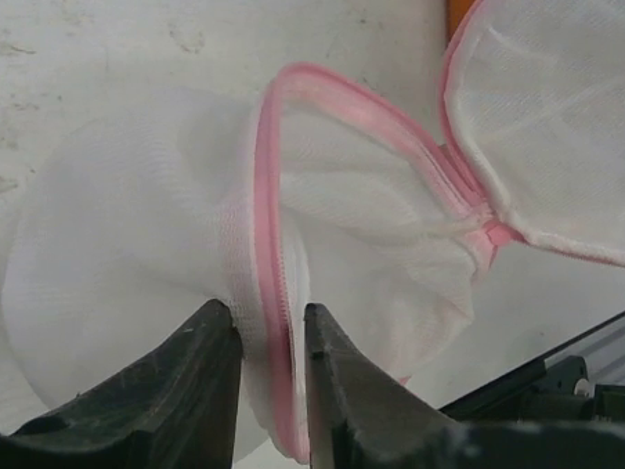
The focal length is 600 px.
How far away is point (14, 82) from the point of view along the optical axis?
0.318 meters

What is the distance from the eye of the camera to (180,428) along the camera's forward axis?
8.6cm

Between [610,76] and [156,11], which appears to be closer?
[610,76]

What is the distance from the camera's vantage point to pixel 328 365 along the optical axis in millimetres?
100

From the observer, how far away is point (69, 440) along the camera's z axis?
2.41 inches

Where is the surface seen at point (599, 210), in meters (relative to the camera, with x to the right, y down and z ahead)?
(0.108, -0.009, 0.228)

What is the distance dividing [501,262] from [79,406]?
20.15 inches

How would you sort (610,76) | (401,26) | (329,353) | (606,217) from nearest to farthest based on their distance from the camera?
(329,353), (610,76), (606,217), (401,26)

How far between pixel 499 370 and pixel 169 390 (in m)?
0.498

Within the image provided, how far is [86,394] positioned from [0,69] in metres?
0.287

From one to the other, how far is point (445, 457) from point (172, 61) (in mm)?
375

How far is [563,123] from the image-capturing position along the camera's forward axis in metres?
0.216

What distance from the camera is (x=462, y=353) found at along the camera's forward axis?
50.9 cm

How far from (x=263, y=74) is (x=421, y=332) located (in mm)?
254

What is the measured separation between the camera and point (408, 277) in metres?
0.219

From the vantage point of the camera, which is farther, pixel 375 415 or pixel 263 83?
pixel 263 83

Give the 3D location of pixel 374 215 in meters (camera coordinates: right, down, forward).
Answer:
(0.021, -0.007, 0.212)

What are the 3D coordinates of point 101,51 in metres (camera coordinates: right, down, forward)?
(-0.124, -0.107, 0.348)

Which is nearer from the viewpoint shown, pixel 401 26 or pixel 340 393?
pixel 340 393

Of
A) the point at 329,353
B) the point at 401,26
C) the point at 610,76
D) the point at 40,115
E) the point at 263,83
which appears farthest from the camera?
the point at 401,26

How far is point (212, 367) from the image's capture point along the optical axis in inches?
4.49

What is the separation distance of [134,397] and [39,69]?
0.296m

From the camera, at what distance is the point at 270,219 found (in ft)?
0.473
